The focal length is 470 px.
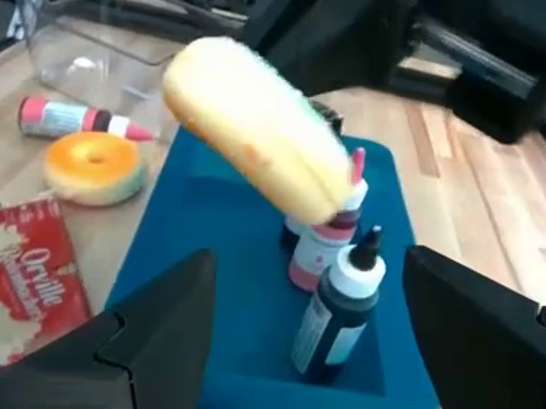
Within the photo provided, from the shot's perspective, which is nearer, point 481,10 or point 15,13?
point 481,10

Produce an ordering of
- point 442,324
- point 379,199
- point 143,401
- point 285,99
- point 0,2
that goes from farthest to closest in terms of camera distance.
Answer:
point 0,2 > point 379,199 > point 285,99 > point 442,324 > point 143,401

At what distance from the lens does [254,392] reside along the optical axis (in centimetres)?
22.6

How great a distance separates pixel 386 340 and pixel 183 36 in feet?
1.748

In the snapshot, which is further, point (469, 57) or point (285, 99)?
point (469, 57)

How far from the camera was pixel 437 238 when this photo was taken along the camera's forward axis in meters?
0.445

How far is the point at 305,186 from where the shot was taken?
14.2 cm

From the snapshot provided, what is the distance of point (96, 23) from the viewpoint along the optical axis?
0.681 metres

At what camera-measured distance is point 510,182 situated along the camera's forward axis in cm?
55.6

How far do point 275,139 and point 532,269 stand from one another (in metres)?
0.395

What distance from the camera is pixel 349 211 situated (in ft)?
1.019

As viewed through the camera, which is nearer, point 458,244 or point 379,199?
point 379,199

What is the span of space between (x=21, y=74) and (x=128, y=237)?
0.965 feet

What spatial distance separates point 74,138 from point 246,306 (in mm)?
211

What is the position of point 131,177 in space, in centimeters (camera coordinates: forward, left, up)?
(39.3, 11.8, 2.3)

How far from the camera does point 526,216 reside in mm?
503

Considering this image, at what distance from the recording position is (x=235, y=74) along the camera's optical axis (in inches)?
5.33

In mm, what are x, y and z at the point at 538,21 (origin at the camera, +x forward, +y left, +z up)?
(145, -84, 58)

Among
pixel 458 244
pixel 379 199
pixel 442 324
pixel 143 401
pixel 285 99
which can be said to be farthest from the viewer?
pixel 458 244

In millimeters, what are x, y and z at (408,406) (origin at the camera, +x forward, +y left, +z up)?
(229, -66, -98)

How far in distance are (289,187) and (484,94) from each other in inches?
4.18

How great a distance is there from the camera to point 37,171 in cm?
40.8

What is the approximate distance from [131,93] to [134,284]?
0.872ft
